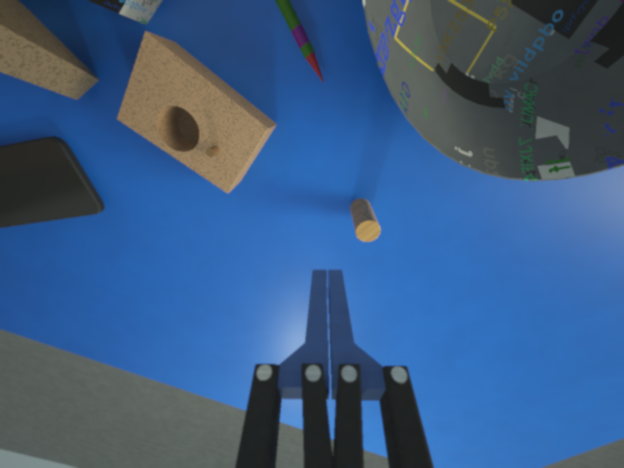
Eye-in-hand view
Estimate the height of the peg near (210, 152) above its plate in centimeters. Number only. 1
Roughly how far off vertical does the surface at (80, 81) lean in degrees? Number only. 0
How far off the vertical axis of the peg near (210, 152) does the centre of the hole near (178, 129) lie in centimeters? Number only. 3
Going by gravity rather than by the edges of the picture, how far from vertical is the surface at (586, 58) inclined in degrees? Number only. 44
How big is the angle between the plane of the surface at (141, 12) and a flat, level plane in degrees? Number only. 90
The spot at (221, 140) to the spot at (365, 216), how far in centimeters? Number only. 12
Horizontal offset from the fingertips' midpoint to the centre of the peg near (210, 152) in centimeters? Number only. 9
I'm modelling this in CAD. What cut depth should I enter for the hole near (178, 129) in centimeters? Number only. 3
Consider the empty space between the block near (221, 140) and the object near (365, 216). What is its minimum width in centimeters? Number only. 9
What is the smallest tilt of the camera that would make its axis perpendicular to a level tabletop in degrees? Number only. 29
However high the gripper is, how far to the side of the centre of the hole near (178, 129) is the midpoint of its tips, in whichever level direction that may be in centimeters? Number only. 12
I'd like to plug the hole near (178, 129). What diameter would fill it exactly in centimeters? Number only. 3
